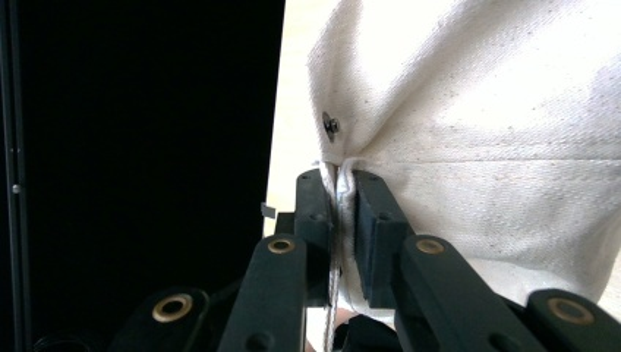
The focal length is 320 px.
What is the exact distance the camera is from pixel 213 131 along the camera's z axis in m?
1.022

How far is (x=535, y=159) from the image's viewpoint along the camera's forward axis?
5.20 inches

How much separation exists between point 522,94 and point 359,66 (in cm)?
6.8

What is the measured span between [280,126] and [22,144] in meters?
0.710

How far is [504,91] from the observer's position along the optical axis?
0.134 m

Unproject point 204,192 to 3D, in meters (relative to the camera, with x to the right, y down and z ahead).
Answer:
(-0.354, 0.057, 1.066)

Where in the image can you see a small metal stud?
[330,126]

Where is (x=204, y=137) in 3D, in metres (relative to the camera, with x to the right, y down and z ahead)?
(-0.337, -0.123, 1.014)

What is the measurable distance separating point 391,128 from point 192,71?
0.937 m

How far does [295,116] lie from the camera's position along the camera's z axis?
22.12 inches

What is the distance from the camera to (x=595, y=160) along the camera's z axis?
0.120m

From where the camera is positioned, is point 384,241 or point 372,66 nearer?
point 384,241

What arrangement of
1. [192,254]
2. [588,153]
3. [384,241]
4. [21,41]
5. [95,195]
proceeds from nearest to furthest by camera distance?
1. [384,241]
2. [588,153]
3. [21,41]
4. [95,195]
5. [192,254]

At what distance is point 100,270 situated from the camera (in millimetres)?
987

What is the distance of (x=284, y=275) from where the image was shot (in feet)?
0.208

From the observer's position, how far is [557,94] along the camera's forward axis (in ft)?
0.400

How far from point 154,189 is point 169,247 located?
0.691ft

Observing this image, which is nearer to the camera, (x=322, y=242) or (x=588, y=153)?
(x=322, y=242)
